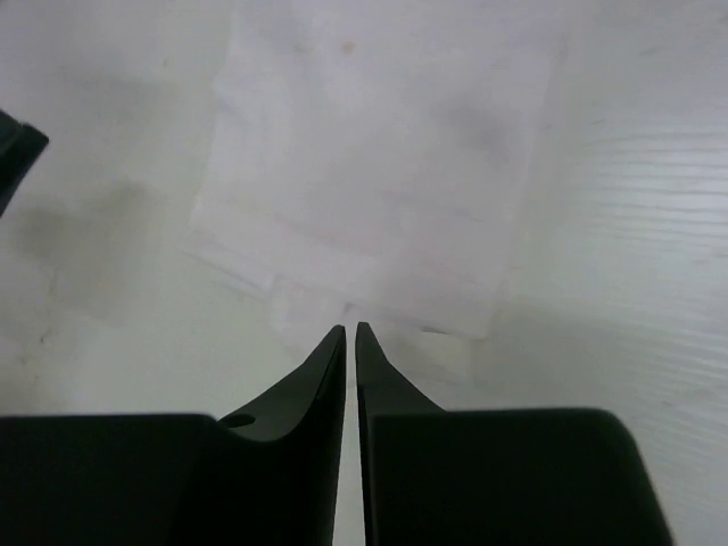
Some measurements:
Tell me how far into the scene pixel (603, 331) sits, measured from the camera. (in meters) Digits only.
0.166
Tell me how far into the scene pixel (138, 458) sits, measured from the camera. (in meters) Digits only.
0.032
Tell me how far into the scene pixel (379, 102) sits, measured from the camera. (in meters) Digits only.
0.212
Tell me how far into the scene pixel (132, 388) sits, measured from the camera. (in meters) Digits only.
0.303
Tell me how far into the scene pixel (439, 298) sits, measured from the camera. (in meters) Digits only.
0.197
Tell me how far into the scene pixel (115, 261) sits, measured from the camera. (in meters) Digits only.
0.315
